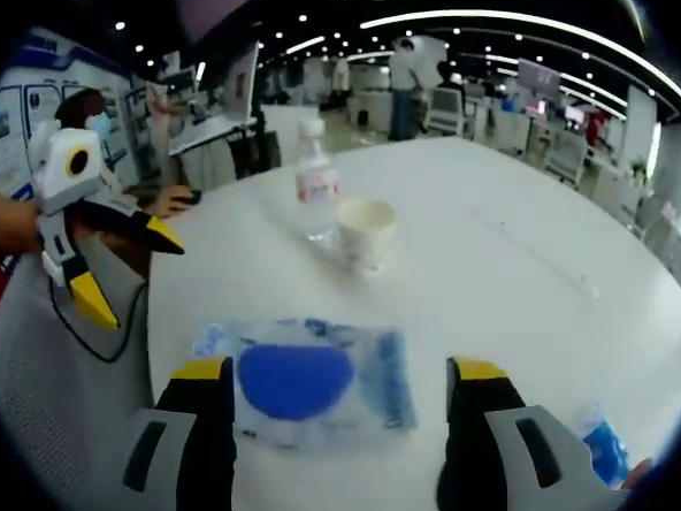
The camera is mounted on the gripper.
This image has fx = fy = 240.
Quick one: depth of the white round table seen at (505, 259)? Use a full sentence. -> Looking through the camera, the white round table seen at (505, 259) is about 31.7cm away.
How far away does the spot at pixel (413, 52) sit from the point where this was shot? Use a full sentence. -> The depth of the spot at pixel (413, 52) is 246.1cm.
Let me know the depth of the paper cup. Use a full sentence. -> From the lens, the paper cup is about 25.2cm away.
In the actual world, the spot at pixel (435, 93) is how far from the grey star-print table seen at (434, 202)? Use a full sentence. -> No grey star-print table in view, so I can't say.
